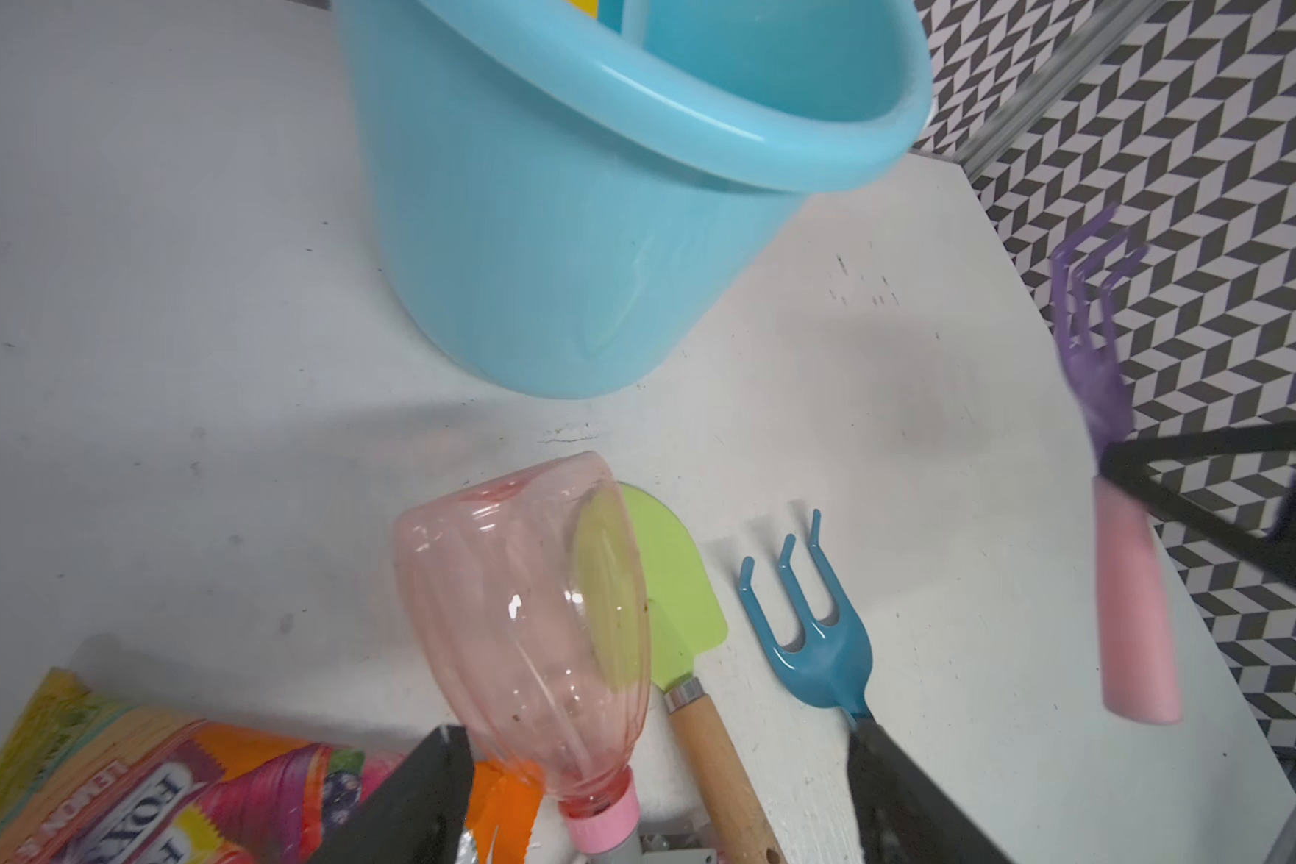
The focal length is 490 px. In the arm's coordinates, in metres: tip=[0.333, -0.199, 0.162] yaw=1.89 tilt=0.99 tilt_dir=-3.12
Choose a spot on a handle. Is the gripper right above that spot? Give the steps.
Handle: pixel (734, 807)
Spot straight below the gripper: (523, 721)
Offset right in the picture ≈ 0.100 m
Offset up in the picture ≈ -0.032 m
Picture right, in the arm's axes = (cos(yaw), sin(yaw)) = (cos(1.89), sin(1.89)) = (-0.314, 0.949)
Picture up, in the arm's axes = (-sin(yaw), cos(yaw)) = (-0.949, -0.314)
Move = offset right × picture right + offset up × picture up = 0.100 × (-0.314, 0.949) + (-0.032) × (-0.949, -0.314) = (-0.001, 0.105) m
New position = tip + move = (0.333, -0.199) + (-0.001, 0.105) = (0.332, -0.094) m
Length of the move = √((-0.001)² + 0.105²) = 0.105 m
Lined up (within 0.02 m)? 0.105 ≥ 0.02, so no
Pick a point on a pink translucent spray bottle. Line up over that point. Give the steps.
Pink translucent spray bottle: pixel (494, 535)
Spot straight below the gripper: (523, 721)
Offset right in the picture ≈ -0.018 m
Offset up in the picture ≈ 0.053 m
Picture right, in the arm's axes = (cos(yaw), sin(yaw)) = (cos(1.89), sin(1.89)) = (-0.314, 0.949)
Picture up, in the arm's axes = (-sin(yaw), cos(yaw)) = (-0.949, -0.314)
Move = offset right × picture right + offset up × picture up = -0.018 × (-0.314, 0.949) + 0.053 × (-0.949, -0.314) = (-0.045, -0.034) m
New position = tip + move = (0.333, -0.199) + (-0.045, -0.034) = (0.288, -0.233) m
Length of the move = √((-0.045)² + (-0.034)²) = 0.056 m
Lined up already (within 0.02 m)? 0.056 ≥ 0.02, so no
